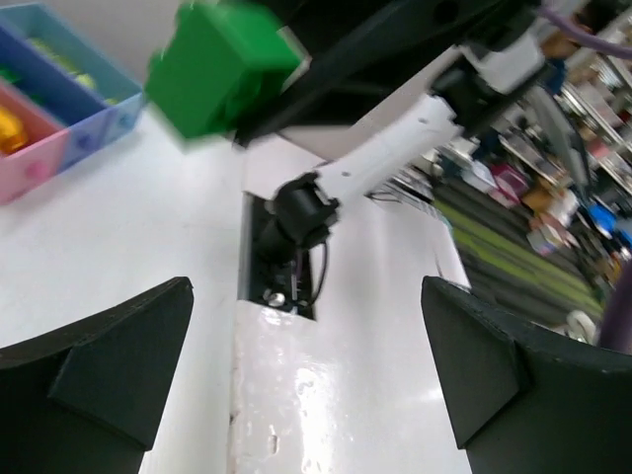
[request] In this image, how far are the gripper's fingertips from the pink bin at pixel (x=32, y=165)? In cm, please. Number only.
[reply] 38.6
